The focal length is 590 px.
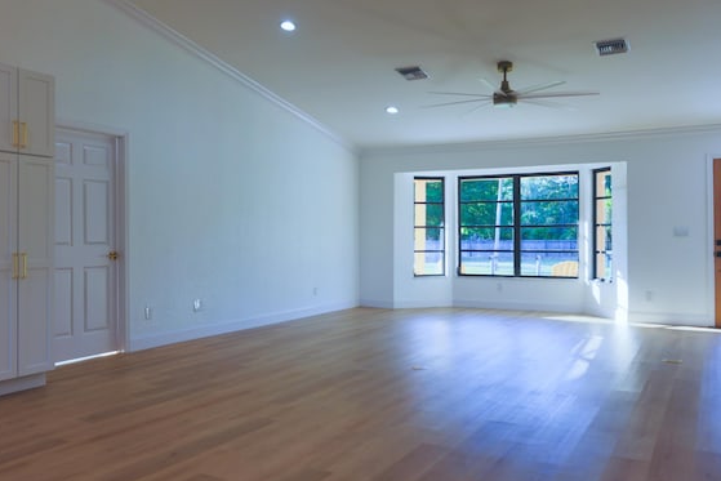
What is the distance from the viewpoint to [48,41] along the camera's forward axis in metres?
5.05

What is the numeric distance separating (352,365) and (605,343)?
299 centimetres

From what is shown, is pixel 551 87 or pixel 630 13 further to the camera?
pixel 551 87

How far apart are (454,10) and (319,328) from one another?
4.13 metres

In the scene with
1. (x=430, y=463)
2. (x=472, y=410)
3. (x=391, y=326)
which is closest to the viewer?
(x=430, y=463)

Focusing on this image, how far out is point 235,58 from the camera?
6727mm

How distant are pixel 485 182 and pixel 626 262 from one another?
273 cm

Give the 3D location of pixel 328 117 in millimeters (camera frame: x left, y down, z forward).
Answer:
(472, -1788, 8552)

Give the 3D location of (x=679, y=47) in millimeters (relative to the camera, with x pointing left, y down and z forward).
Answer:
(-3016, -1834, 5654)

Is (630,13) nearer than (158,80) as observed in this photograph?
Yes

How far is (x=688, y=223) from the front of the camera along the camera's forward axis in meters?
8.00

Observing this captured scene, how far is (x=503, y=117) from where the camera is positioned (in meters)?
8.07

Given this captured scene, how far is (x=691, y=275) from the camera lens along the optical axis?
797cm

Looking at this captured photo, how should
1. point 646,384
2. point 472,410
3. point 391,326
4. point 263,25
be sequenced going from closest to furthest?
point 472,410 < point 646,384 < point 263,25 < point 391,326

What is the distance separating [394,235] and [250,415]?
632cm

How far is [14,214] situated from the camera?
4.19 metres

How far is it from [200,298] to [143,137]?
1.88 m

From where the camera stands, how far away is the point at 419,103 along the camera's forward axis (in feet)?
25.2

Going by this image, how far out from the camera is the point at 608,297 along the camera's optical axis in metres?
8.80

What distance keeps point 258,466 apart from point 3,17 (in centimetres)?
423

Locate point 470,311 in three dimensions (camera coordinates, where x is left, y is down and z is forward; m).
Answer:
(-1.74, 1.12, 9.42)

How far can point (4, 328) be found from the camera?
4113 millimetres

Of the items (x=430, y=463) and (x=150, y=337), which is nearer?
(x=430, y=463)
